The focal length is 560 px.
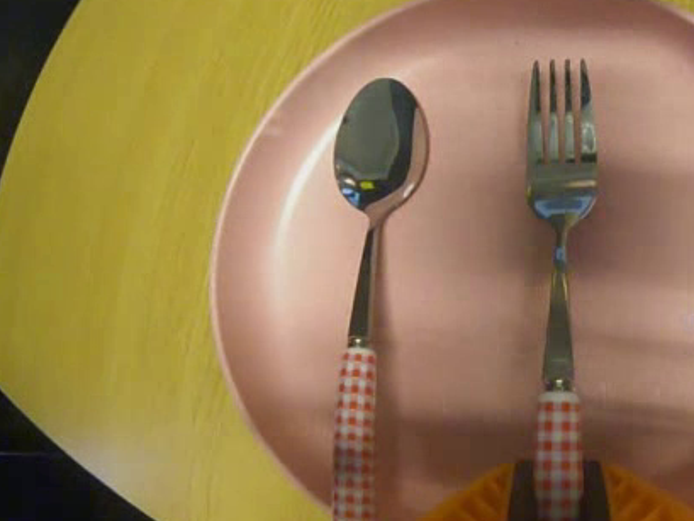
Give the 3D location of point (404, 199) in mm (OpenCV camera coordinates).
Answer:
(20, -25, 201)

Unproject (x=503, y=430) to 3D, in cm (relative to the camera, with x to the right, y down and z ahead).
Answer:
(4.8, 6.5, 17.1)

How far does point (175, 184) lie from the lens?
285 mm

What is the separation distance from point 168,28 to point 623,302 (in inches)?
13.05

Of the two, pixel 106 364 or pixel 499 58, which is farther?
pixel 106 364

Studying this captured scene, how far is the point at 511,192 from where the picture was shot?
0.18m

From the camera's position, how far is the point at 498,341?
6.97 inches

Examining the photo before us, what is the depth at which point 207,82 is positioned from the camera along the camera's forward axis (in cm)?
28.9

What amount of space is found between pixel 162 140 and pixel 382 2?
0.15 m

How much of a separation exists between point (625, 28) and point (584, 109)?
3.7 cm

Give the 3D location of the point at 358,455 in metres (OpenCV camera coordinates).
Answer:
(0.000, 0.068, 0.165)

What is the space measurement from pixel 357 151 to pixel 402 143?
1.8 centimetres

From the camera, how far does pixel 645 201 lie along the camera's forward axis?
0.510 ft

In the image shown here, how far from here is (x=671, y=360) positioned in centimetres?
14.4

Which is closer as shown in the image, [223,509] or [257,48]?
[223,509]

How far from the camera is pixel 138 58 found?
338 mm

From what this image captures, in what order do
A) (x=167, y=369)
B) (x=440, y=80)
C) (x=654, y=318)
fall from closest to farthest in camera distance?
(x=654, y=318) → (x=440, y=80) → (x=167, y=369)

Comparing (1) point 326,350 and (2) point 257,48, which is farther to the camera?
(2) point 257,48

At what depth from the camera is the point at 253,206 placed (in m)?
0.22

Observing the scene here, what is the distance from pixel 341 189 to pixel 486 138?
0.06m

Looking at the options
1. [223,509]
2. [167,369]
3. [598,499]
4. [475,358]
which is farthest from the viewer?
[167,369]

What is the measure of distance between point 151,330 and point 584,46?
0.25 meters

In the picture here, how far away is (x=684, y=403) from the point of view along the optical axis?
0.456 ft
